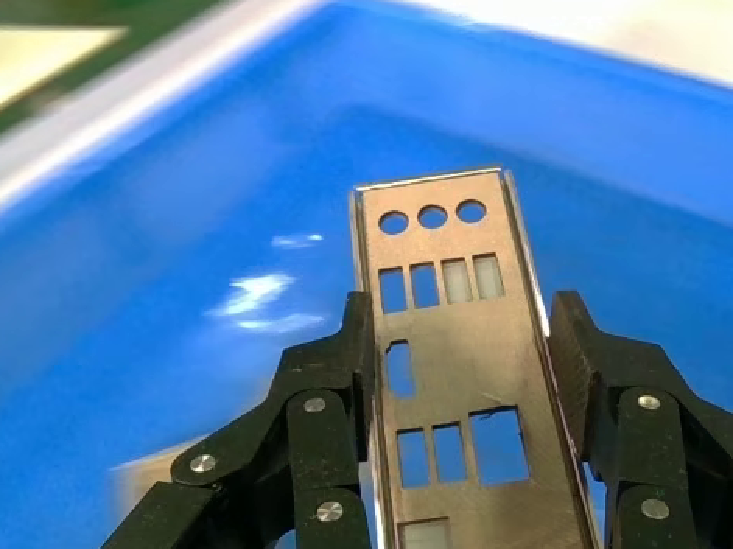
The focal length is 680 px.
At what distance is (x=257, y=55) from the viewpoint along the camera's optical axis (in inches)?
15.35

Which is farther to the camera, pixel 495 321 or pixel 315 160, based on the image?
pixel 315 160

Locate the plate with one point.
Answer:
(466, 433)

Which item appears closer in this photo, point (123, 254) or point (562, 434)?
point (562, 434)

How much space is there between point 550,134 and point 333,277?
0.14m

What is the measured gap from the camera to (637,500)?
0.09 metres

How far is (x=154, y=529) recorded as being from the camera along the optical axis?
92mm

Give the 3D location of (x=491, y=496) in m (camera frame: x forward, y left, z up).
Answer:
(0.139, -0.026, -0.047)

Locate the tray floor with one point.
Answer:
[66,383]

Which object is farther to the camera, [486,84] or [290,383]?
[486,84]

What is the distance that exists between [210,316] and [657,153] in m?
0.23

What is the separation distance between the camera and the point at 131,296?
32.9 cm

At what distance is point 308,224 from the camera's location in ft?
1.19

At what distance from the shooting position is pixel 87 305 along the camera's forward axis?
0.33m

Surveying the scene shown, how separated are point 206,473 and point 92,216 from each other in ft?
0.83

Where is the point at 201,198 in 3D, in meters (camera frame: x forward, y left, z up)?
(0.377, 0.089, 0.041)

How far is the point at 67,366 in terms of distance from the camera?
30.2 centimetres

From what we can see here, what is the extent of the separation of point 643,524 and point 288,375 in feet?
0.23

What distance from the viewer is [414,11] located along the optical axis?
38.1 centimetres
